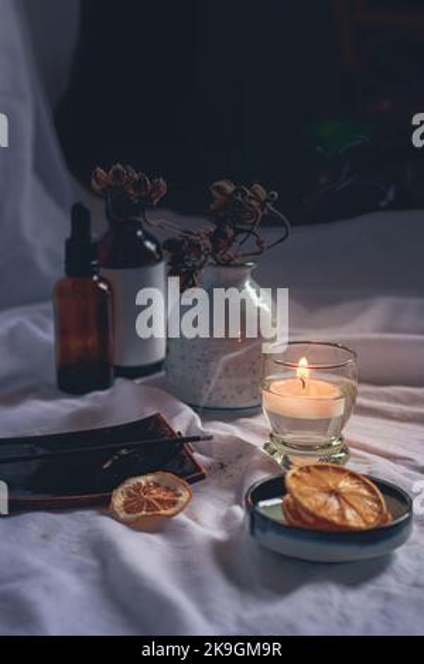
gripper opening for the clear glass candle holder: 5 cm.
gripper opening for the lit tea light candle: 4 cm.
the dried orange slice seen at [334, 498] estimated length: 5 cm.
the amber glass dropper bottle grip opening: 3 cm.
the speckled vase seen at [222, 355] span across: 5 cm.
